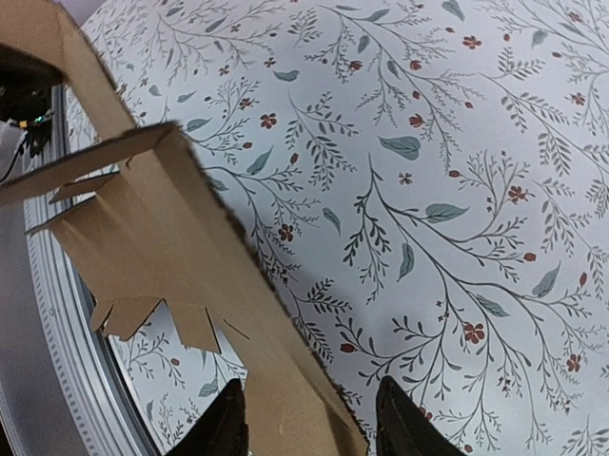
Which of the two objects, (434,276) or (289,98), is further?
(289,98)

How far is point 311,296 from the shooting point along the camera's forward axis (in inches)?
9.63

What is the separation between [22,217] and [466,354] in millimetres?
680

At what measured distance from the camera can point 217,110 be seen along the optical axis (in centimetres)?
30.5

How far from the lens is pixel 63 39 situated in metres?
0.092

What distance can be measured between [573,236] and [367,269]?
16.4cm

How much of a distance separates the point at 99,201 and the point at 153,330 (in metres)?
0.149

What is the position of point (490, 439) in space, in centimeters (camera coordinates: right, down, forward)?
(13.9, 16.1, 18.1)

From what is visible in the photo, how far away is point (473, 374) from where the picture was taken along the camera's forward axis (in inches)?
7.72

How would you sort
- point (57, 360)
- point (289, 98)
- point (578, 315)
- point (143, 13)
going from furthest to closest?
point (143, 13), point (57, 360), point (289, 98), point (578, 315)

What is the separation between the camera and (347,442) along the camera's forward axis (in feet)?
0.689

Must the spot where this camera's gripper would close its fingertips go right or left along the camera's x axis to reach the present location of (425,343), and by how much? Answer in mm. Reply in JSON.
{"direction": "right", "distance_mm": 85}

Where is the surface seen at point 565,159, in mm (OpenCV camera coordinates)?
(203, -52, 194)

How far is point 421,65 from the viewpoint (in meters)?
0.244

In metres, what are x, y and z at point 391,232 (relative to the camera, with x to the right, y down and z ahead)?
(0.063, 0.005, 0.233)

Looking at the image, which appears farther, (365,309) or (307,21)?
(307,21)

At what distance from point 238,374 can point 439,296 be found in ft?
0.576

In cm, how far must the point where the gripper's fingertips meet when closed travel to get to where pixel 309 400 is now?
15.1

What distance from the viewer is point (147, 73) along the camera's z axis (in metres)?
0.360

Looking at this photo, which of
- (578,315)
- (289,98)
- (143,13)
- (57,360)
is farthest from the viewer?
(143,13)

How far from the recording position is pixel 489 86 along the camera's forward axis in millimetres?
222

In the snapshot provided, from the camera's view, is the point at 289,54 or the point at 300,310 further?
the point at 289,54

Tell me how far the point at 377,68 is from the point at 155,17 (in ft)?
1.197

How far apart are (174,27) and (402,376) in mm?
481

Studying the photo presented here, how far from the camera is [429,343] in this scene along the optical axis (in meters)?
0.211

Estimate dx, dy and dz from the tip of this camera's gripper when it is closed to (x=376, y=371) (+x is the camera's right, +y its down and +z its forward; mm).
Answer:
(51, 55, 126)

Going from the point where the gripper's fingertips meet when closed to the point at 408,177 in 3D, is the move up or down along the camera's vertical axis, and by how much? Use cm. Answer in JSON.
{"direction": "up", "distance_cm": 8.9}
